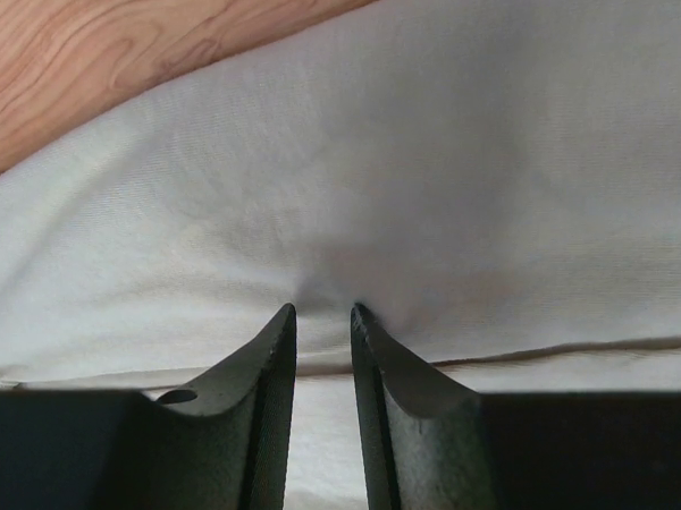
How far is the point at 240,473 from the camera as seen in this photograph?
60mm

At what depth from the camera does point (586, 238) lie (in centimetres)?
11.6

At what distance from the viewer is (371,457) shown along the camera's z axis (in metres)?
0.097

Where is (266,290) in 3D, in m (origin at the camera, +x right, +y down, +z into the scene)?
(-0.026, 0.012, 0.152)

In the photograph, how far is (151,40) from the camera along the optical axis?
11.7cm

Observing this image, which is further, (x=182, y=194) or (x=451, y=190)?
(x=182, y=194)

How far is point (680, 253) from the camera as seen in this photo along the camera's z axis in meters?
0.112

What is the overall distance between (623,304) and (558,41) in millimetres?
74

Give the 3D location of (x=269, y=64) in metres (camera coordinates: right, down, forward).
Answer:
(-0.018, -0.049, 0.111)

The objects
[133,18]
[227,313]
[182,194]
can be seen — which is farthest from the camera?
[227,313]

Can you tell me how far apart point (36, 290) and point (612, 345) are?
0.216 m

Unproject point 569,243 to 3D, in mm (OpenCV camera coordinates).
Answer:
(61, -3, 118)

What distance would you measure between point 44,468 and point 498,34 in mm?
106

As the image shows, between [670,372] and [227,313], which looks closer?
[670,372]

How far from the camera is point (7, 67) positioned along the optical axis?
13.4 centimetres

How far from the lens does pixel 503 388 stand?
0.150 metres

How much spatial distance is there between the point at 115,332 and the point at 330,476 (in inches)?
4.70

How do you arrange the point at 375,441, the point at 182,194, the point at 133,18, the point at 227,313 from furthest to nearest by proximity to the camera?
the point at 227,313, the point at 182,194, the point at 133,18, the point at 375,441

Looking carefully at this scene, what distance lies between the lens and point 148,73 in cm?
12.2

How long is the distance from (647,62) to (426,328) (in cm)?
9.0

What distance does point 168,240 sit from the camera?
150 mm

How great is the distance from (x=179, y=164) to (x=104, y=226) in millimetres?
42

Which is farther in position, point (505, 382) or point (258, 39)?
point (505, 382)
